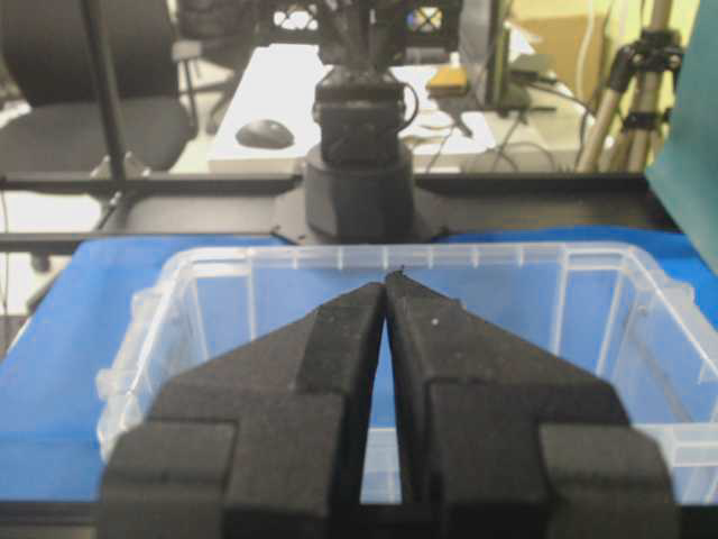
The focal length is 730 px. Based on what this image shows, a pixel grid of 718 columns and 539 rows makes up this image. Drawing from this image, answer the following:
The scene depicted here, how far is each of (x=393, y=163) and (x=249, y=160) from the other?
0.491 meters

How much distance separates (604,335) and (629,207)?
463 mm

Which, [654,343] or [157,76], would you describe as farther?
[157,76]

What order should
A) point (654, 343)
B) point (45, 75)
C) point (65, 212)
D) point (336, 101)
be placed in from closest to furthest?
point (654, 343) < point (336, 101) < point (65, 212) < point (45, 75)

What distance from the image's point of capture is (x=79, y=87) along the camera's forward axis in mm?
2283

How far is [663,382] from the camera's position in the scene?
423 mm

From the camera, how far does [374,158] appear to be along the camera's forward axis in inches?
28.40

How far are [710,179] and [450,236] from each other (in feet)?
0.893

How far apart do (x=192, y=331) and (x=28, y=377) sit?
21.6cm

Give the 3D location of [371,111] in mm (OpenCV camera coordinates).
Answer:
(16, -158, 685)

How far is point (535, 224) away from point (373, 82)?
0.994 feet

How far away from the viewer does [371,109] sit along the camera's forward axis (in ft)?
2.242

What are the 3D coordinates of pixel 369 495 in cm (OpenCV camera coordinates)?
(0.7, 10.3, 34.8)

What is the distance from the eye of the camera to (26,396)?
0.593 metres

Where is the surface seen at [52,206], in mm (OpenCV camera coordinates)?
(-385, -94, 928)

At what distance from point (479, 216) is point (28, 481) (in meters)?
0.581

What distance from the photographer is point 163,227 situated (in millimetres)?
869

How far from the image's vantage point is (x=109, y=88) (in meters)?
0.931

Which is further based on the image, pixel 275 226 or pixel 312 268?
pixel 275 226

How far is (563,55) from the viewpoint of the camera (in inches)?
99.10

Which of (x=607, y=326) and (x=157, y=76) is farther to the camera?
(x=157, y=76)

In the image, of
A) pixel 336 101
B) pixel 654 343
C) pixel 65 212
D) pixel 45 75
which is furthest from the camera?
pixel 45 75

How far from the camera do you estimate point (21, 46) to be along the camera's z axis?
2201mm
